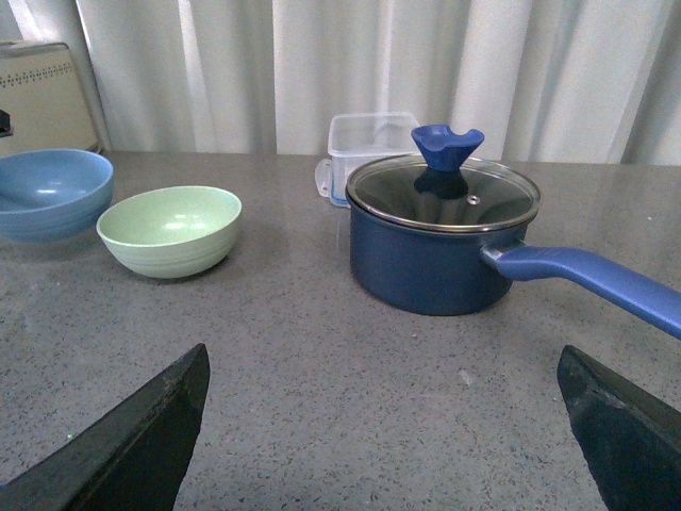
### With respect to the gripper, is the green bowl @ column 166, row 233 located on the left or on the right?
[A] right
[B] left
B

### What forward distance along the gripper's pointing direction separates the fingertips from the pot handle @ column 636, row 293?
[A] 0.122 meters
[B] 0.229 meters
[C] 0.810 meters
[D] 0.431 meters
A

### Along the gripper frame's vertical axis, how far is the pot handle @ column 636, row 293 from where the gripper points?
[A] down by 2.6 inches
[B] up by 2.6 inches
A

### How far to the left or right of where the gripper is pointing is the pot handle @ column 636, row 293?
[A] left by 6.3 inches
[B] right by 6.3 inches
B

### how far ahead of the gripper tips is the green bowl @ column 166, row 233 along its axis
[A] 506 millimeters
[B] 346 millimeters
B

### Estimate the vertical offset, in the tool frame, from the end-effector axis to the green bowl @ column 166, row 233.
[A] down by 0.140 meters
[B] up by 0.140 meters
A

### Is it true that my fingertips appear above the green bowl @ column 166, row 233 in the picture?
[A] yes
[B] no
B

